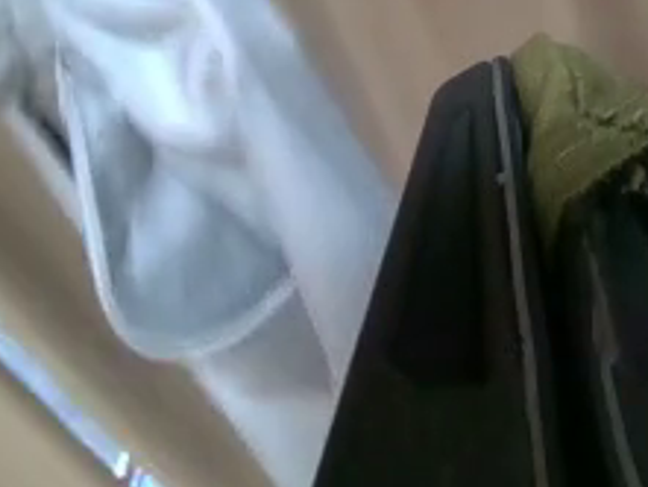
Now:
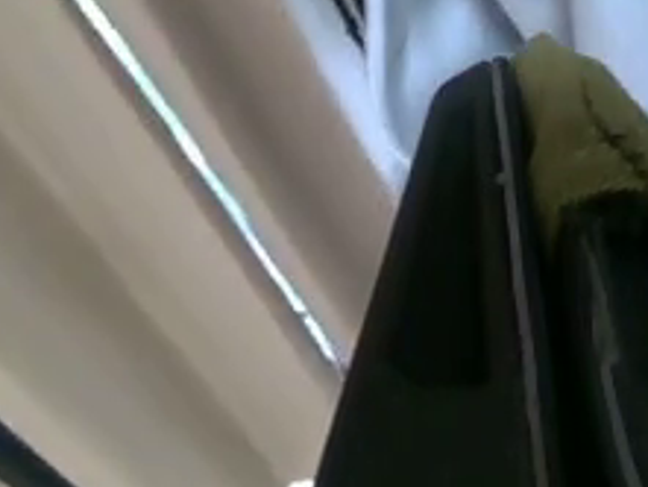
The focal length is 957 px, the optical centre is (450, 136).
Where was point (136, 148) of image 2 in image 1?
out of view
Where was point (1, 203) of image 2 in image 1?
out of view
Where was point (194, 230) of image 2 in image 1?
out of view
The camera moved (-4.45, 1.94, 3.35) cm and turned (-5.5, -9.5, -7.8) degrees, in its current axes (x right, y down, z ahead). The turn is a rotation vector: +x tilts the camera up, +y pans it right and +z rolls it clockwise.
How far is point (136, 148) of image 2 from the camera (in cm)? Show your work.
Same point in image 1: out of view, so can't triangulate
Depth ≈ 68.8 cm
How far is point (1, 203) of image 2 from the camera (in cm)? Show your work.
Same point in image 1: out of view, so can't triangulate
Depth ≈ 67.2 cm
